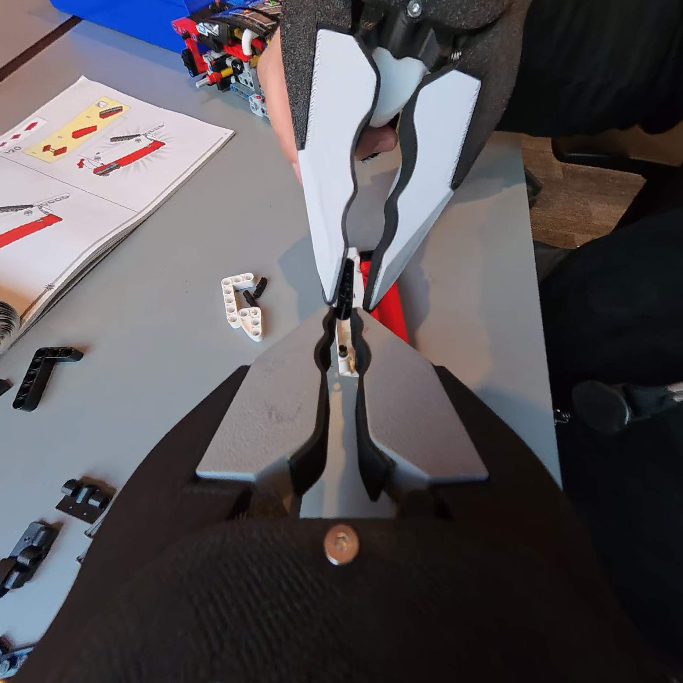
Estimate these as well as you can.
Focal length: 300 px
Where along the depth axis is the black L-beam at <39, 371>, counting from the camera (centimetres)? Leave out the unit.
18.5

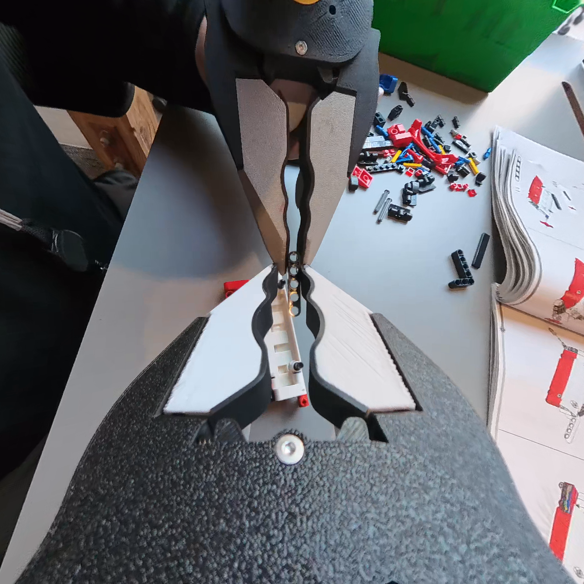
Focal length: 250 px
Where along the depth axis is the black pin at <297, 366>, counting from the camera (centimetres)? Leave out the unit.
17.6

